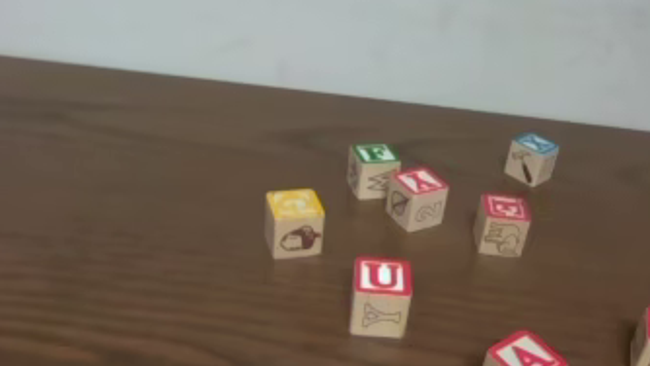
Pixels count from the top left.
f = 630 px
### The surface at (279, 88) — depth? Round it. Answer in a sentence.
From the lens, the surface at (279, 88) is about 0.62 meters away.

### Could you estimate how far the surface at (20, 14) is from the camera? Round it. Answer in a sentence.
The surface at (20, 14) is at a depth of 0.61 meters.

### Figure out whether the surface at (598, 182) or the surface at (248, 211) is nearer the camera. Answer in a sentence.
Of the surface at (248, 211) and the surface at (598, 182), the one in front from the camera's view is the surface at (248, 211).

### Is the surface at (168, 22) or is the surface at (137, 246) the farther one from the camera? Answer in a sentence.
Between the surface at (168, 22) and the surface at (137, 246), the greater distance from the camera belongs to the surface at (168, 22).

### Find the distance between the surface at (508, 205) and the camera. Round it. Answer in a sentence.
From where the picture was taken, the surface at (508, 205) is about 0.41 meters away.

